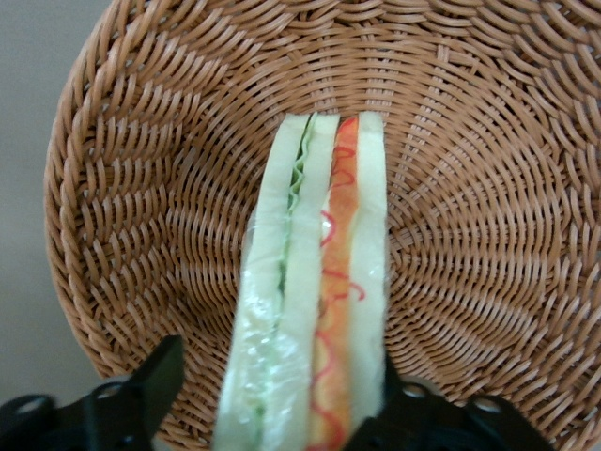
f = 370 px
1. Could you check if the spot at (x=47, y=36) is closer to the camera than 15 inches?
Yes
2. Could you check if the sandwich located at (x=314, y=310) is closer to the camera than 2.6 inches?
No
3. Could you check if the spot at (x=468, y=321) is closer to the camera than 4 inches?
No
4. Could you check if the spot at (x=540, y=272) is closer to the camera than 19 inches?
Yes
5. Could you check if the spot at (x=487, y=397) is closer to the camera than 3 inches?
No
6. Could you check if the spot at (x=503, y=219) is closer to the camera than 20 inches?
Yes
